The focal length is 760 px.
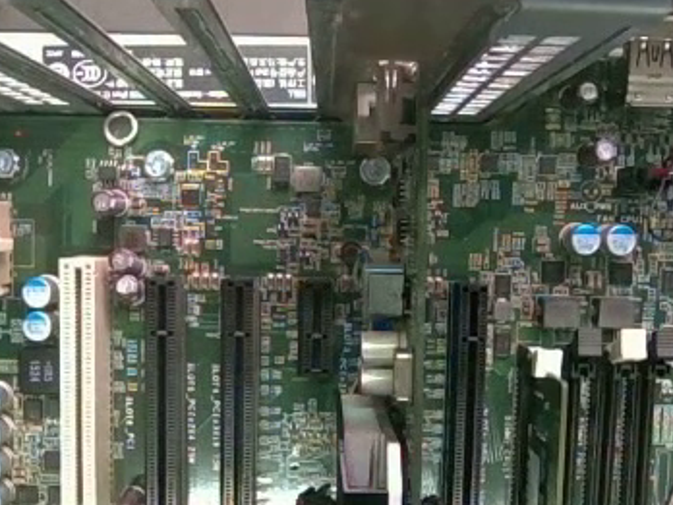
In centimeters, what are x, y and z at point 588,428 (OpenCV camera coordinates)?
(7.0, 4.9, 20.8)

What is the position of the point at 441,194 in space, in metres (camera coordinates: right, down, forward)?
(0.029, -0.016, 0.208)

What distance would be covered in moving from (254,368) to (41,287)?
0.199ft

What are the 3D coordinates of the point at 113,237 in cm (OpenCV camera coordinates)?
(-6.0, -0.4, 20.7)

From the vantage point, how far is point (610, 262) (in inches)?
8.20

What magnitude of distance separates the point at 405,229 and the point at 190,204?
5.8cm

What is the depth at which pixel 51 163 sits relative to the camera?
0.206 m

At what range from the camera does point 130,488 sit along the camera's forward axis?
0.208 meters

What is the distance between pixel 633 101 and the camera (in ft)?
0.631

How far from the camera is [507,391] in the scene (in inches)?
8.21

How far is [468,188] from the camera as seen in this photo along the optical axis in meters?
0.208

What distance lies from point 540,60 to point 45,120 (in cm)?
13.6

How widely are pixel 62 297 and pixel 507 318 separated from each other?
0.119 meters

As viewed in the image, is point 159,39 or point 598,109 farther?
point 598,109

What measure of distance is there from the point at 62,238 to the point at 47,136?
0.091 feet

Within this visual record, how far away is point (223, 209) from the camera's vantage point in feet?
0.680

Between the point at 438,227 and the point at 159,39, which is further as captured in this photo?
the point at 438,227

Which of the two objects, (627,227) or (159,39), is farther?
(627,227)

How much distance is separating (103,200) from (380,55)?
0.100 m

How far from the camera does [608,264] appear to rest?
8.19 inches

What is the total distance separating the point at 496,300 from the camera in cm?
20.8
